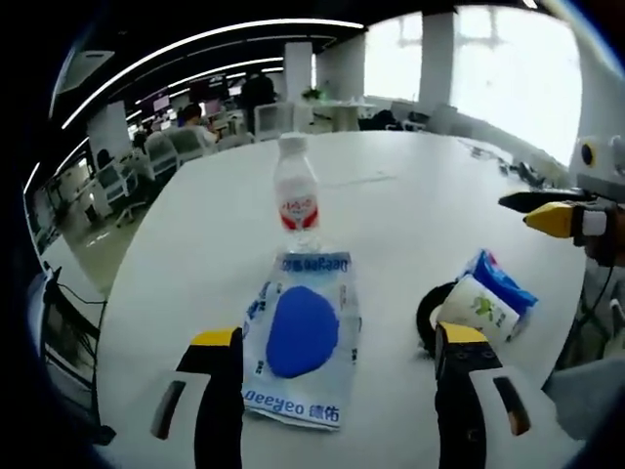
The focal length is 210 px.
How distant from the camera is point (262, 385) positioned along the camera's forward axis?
15.9cm

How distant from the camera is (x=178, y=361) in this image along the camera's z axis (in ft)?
0.56

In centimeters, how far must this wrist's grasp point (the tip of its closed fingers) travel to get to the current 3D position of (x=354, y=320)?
10.6

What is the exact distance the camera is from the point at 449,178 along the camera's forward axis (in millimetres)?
559

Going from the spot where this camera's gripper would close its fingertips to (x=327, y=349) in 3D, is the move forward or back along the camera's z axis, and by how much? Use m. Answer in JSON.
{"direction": "forward", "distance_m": 0.071}

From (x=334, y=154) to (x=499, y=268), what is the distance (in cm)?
59.9

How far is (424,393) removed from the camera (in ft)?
0.52

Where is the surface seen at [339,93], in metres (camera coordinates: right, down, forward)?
(0.156, -3.800, 4.359)

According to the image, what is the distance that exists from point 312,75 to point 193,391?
5.97m

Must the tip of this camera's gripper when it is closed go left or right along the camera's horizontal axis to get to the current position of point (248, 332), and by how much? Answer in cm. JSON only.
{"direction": "left", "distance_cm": 9.4}

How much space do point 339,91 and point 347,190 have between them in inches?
211.55

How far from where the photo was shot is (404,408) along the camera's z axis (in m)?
0.15

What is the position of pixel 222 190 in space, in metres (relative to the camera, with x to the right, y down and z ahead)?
(-0.302, -0.139, 0.495)

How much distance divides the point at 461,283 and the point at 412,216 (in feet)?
0.76

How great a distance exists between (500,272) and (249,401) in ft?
1.28

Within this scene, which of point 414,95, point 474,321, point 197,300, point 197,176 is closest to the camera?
point 474,321

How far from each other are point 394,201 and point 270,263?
29.0cm

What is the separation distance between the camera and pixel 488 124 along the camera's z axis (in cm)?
161.5

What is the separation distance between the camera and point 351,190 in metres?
0.47

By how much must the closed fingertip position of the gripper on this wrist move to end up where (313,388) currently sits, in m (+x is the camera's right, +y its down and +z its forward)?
(-0.017, 0.095, 0.043)

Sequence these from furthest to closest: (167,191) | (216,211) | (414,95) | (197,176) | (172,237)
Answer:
1. (414,95)
2. (197,176)
3. (167,191)
4. (216,211)
5. (172,237)

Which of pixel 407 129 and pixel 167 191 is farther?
pixel 407 129

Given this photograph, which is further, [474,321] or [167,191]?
[167,191]

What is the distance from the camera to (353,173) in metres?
0.55

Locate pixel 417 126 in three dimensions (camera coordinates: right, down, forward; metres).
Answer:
(0.986, -1.340, 2.019)

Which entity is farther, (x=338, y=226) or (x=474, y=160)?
(x=474, y=160)

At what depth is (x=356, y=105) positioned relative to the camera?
2.67 meters
